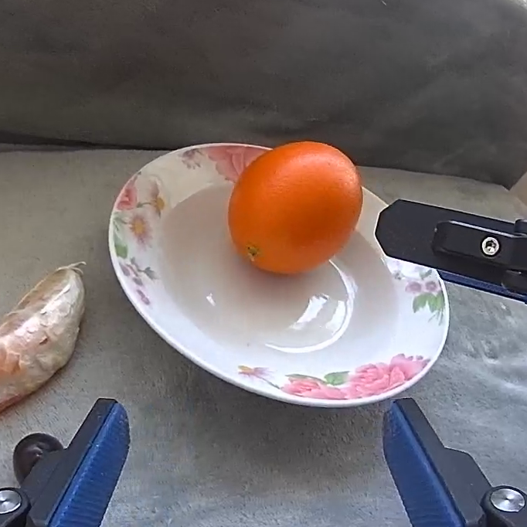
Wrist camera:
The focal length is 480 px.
### If this photo were rotated a quarter turn counterclockwise, would the dark fruit near <22, 453> end up above or below the large orange near <297, 202>?
A. below
B. above
A

### To widen the gap between the large orange near <297, 202> and the dark fruit near <22, 453> by moving only the large orange near <297, 202>, should it be shoved left or right in the image?
A. left
B. right
B

### For someone standing behind the camera and looking the same way, is the flowered white plate near <348, 331> to their right or left?
A. left
B. right
B

